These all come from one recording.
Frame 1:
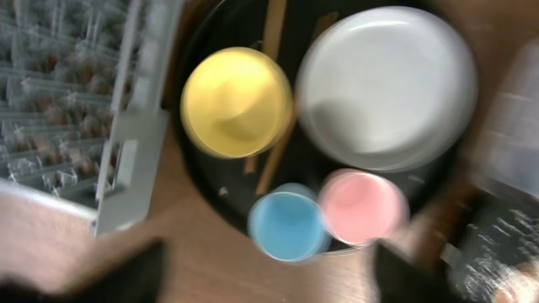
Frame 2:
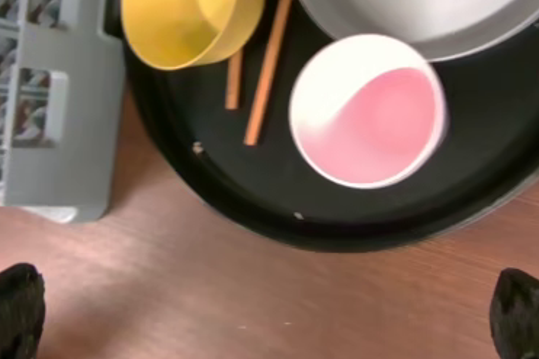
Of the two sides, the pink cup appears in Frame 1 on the right.
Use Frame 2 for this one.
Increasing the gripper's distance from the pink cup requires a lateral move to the left.
